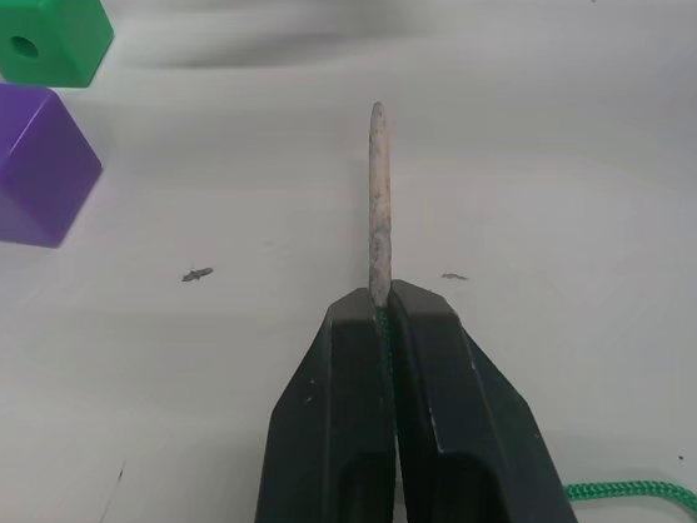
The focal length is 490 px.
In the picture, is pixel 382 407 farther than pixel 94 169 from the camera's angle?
No

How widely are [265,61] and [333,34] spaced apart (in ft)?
0.08

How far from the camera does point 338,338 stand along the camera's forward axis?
0.243 ft

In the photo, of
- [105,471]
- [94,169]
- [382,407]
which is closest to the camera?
[382,407]

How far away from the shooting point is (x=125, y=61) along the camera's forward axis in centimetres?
16.3

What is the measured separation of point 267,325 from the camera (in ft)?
0.36

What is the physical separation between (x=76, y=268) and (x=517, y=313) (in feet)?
0.35

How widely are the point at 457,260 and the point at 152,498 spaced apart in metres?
0.08

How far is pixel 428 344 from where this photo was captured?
0.07 meters

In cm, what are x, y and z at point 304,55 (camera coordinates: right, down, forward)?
(-1.4, -6.7, 15.9)

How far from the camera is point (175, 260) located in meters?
0.12

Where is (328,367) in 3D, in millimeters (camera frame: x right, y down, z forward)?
(-3, 15, 69)

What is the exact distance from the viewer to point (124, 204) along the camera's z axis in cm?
13.1

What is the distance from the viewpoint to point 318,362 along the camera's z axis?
7.1 cm

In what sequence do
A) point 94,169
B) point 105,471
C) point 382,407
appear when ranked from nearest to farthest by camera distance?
point 382,407 → point 105,471 → point 94,169

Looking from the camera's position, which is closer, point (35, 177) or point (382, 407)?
point (382, 407)

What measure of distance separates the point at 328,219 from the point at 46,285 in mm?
71

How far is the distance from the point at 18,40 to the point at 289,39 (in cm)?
8.3

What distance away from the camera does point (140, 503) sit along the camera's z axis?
9.0 centimetres

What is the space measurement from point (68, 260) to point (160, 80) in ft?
0.23

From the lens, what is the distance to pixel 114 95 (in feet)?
0.50

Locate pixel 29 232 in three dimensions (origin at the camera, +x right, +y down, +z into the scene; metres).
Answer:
(-0.078, -0.007, 0.117)
